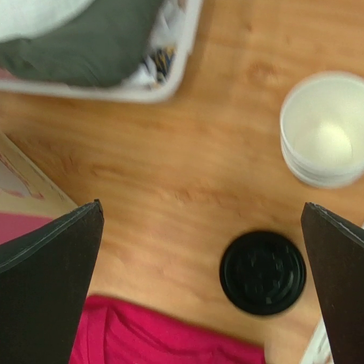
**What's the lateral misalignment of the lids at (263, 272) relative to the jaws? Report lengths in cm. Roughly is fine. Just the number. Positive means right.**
7

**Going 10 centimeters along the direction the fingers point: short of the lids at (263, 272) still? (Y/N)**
N

